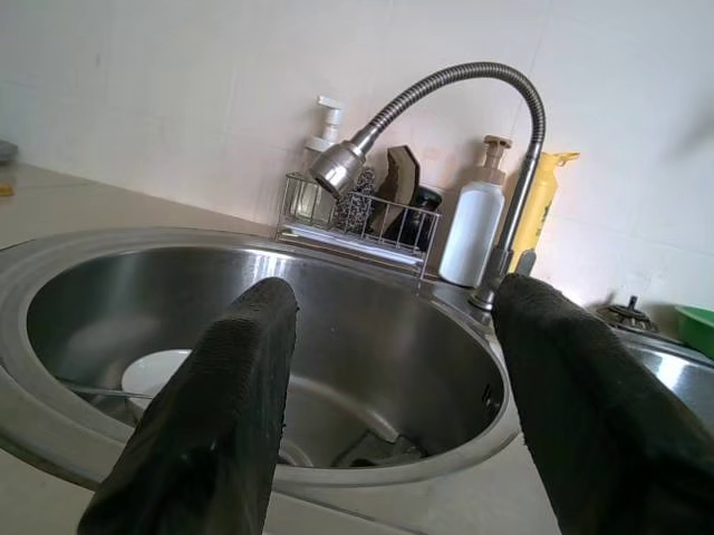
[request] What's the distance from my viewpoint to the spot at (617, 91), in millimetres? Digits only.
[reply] 551
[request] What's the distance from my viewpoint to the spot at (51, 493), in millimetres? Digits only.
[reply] 155
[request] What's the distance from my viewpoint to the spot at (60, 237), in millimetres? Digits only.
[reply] 396
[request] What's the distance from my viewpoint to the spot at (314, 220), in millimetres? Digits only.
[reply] 586
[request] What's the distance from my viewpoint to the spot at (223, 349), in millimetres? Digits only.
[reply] 67
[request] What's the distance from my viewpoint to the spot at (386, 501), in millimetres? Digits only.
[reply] 194
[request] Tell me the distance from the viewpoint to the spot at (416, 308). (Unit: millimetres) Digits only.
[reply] 505
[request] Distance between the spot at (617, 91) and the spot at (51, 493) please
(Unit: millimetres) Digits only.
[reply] 647
